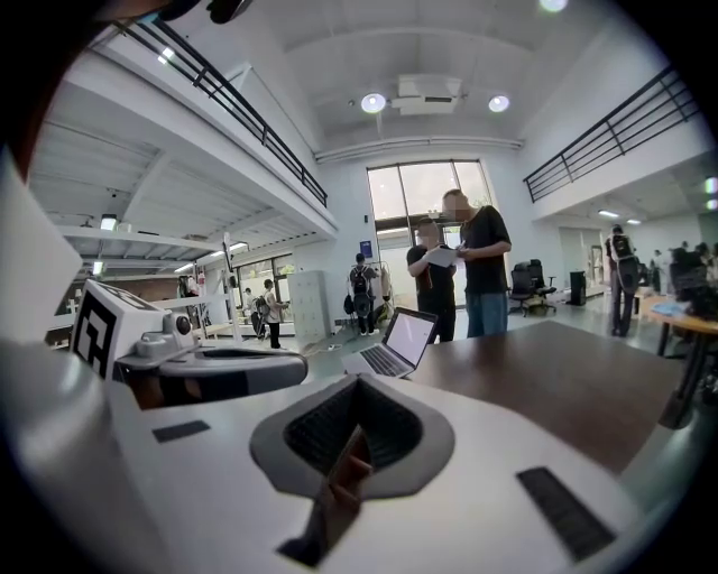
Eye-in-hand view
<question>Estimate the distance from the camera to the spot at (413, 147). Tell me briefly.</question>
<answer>Roughly 3.70 m.</answer>
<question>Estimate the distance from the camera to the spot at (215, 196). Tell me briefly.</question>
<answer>Roughly 1.72 m.</answer>
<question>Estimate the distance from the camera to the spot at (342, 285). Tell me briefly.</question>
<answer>Roughly 4.09 m.</answer>
